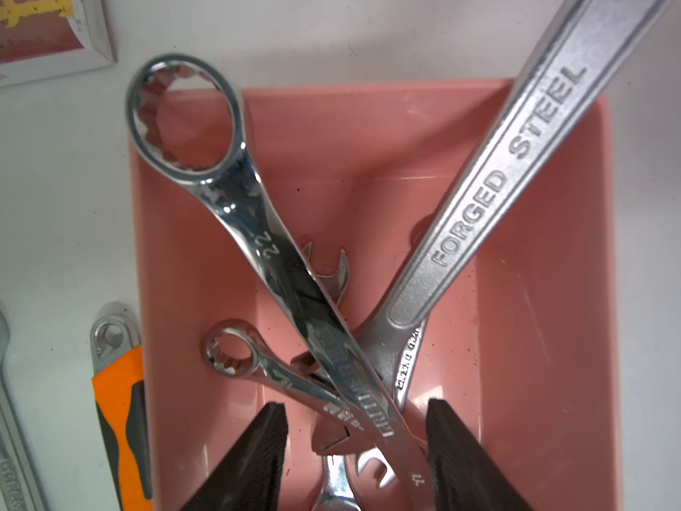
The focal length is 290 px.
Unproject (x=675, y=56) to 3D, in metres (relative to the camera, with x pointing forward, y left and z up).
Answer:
(0.168, -0.216, 0.120)

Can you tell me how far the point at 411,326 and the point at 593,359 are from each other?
0.214ft

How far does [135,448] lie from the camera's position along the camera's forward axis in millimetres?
168

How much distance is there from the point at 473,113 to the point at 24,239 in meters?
0.251

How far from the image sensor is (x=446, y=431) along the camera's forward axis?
77 mm

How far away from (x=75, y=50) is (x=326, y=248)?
16.7 centimetres

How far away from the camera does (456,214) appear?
0.103 meters

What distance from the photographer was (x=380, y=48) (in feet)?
0.569

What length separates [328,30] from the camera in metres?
0.174

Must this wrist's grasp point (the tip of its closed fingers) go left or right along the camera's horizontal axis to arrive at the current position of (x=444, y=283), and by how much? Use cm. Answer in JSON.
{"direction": "right", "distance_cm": 3.6}

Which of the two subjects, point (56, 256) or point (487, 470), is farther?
point (56, 256)

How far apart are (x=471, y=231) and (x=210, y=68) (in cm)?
9.8

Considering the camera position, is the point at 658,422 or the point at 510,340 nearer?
the point at 510,340

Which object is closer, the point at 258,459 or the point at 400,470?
the point at 258,459

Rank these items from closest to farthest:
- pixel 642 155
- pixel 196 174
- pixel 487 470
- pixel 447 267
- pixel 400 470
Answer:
1. pixel 487 470
2. pixel 196 174
3. pixel 447 267
4. pixel 400 470
5. pixel 642 155

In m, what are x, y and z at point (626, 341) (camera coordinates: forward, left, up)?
(0.174, -0.186, -0.053)

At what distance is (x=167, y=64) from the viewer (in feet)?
0.275

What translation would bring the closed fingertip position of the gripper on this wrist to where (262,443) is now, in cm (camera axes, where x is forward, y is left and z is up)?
(-1.8, 2.7, 0.3)

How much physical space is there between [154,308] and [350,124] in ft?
0.303

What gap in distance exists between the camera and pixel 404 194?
0.564 ft

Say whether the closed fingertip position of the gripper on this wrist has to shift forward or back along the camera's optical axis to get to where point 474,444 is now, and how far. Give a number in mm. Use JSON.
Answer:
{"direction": "back", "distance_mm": 25}

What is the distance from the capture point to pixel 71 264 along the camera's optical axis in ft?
0.593

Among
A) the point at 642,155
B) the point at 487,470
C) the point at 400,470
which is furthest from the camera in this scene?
the point at 642,155

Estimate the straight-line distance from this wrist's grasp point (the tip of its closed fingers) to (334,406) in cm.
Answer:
3.8

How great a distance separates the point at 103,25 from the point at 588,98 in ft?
0.800

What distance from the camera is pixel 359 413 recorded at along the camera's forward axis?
0.416 feet

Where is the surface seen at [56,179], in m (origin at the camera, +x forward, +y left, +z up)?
(0.180, 0.166, 0.042)
